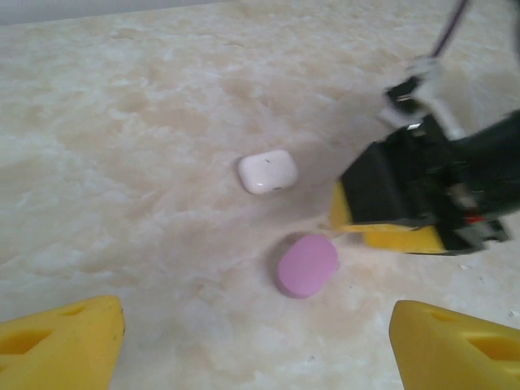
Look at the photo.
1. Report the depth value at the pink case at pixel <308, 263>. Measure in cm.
27.6 cm.
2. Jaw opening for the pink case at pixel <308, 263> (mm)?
41 mm.
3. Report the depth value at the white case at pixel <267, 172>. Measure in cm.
32.5 cm.
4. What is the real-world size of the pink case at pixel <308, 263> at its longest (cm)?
6.3 cm.
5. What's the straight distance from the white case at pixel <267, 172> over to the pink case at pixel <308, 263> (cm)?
10.1 cm.
